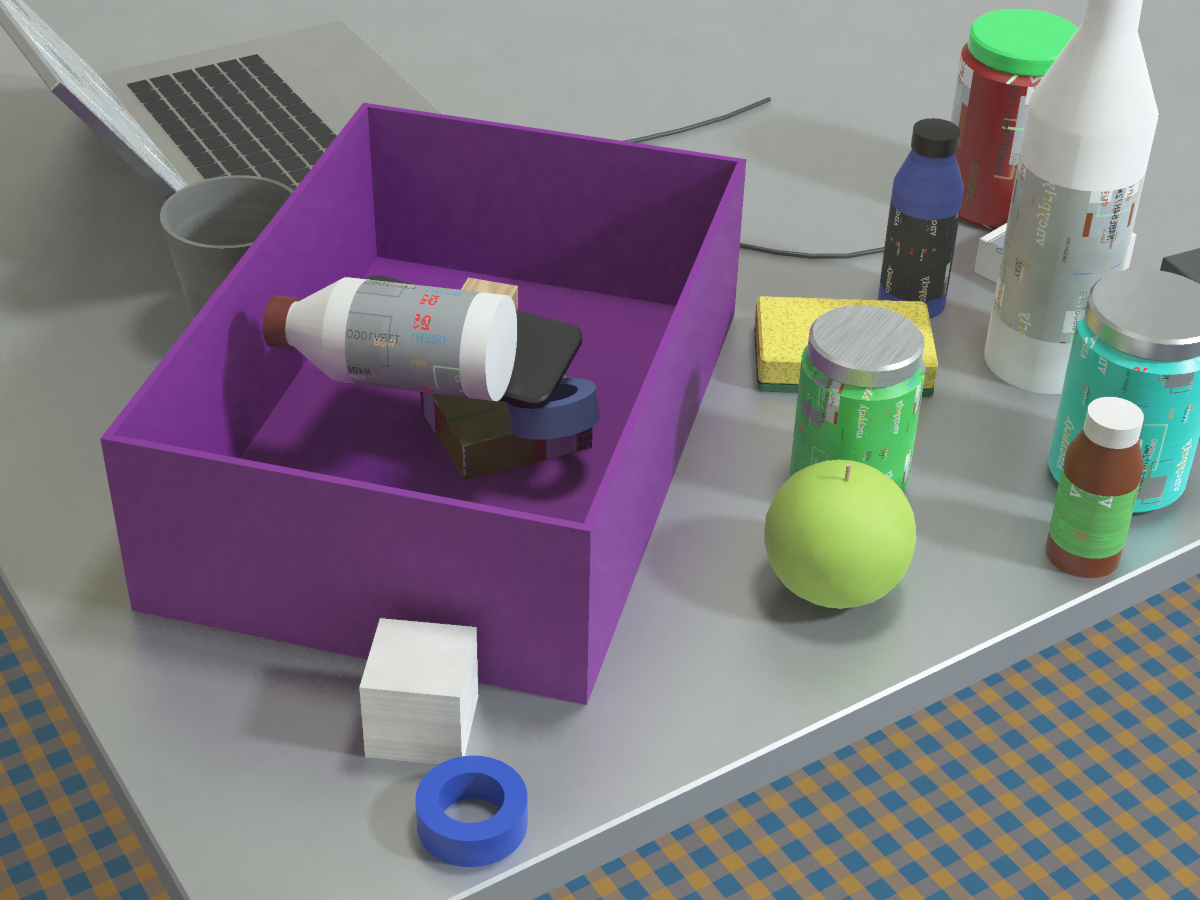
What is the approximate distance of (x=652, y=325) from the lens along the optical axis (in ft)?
4.132

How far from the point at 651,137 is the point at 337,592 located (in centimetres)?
60.2

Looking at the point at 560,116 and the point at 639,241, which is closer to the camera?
the point at 639,241

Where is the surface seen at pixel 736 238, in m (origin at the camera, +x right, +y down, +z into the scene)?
(0.089, -0.137, 1.222)

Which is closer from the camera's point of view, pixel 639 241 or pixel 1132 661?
pixel 639 241

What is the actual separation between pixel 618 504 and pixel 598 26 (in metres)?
0.758

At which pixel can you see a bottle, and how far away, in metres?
(923,218), 1.227 metres

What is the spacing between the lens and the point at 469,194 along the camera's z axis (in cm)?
126.8

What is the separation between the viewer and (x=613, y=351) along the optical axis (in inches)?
48.62

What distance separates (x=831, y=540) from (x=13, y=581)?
1.493 feet

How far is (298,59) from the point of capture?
60.44 inches

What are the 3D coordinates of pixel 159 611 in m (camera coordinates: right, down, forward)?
(-0.241, 0.088, 1.031)

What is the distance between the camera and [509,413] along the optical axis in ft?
3.620

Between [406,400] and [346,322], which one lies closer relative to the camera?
[346,322]

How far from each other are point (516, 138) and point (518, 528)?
0.392m

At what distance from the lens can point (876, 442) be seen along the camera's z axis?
3.525 feet

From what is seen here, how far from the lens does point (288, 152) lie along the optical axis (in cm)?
141.3

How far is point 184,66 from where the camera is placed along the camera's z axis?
1.521 metres
